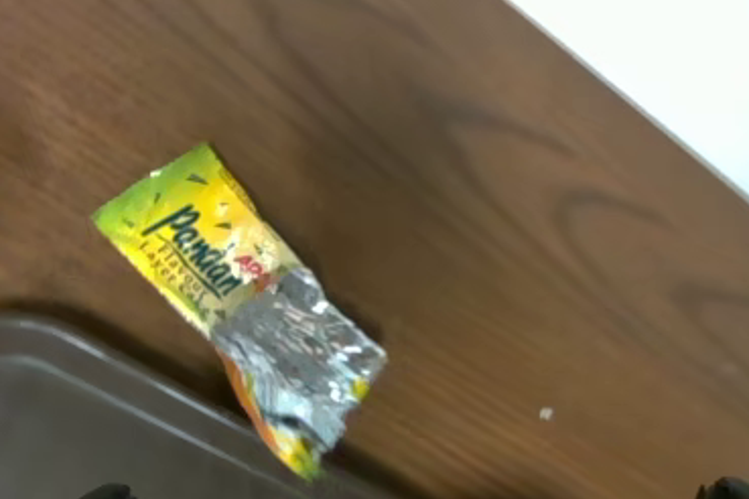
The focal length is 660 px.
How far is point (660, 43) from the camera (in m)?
0.388
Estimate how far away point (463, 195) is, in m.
0.354
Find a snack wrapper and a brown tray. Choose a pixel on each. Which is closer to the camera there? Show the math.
Snack wrapper: pixel (181, 222), depth ≈ 27.3 cm
Brown tray: pixel (1, 416), depth ≈ 23.3 cm
Depths: 23.3 < 27.3
Closer: brown tray
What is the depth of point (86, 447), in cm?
24.3
